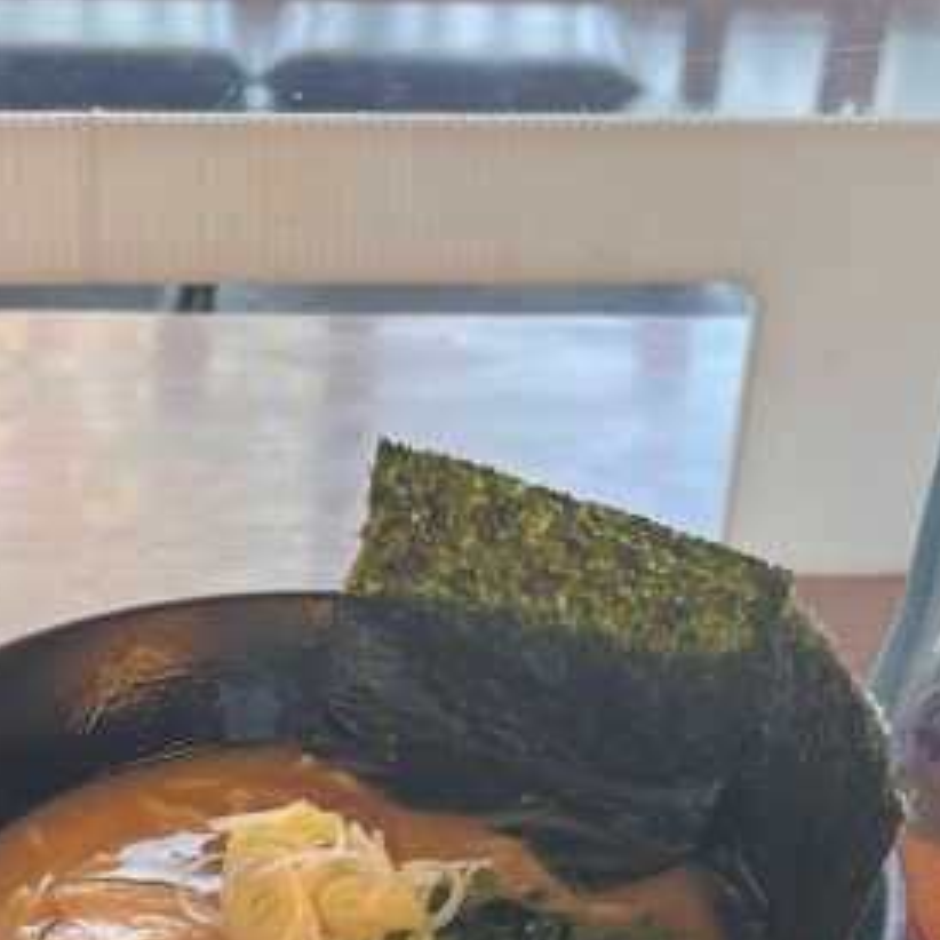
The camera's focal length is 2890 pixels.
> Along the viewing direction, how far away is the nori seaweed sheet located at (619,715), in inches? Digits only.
23.6
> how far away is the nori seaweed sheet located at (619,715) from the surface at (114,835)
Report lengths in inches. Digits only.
4.3
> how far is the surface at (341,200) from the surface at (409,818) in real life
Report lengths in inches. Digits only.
8.9
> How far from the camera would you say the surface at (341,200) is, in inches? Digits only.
30.4
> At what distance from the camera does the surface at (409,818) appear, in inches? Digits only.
24.5
